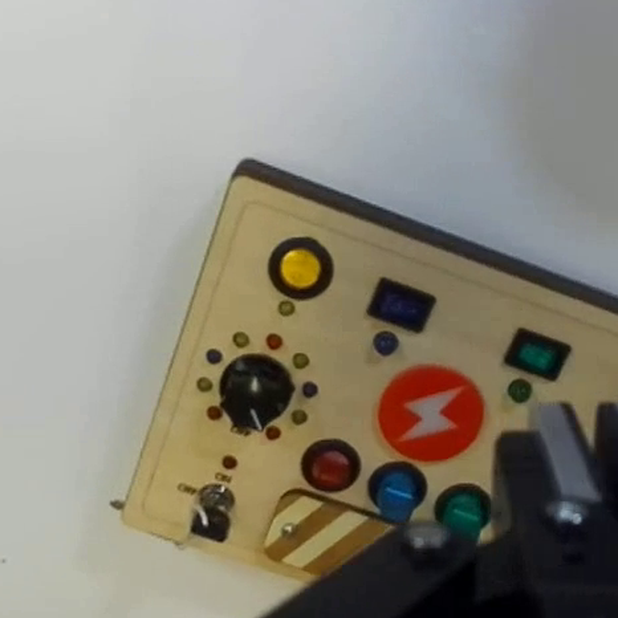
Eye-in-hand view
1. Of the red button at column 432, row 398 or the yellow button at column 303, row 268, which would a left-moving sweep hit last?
the yellow button
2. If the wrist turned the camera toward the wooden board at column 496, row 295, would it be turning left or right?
right
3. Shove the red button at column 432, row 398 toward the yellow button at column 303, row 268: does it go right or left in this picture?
left
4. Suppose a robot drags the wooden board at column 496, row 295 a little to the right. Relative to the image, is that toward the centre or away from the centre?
away from the centre
